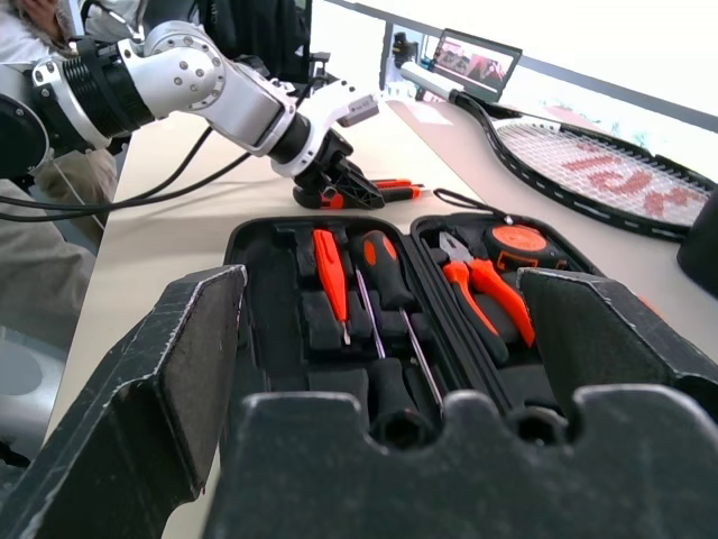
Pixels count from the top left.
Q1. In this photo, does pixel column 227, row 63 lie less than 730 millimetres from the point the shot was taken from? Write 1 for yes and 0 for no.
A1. 1

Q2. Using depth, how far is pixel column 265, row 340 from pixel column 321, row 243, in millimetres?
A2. ~99 millimetres

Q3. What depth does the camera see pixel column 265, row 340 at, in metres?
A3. ~0.286 metres

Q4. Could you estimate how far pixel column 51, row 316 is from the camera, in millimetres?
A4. ~714 millimetres

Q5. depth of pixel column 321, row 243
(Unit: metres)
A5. ~0.354 metres

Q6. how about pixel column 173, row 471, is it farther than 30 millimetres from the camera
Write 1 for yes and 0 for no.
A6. 1

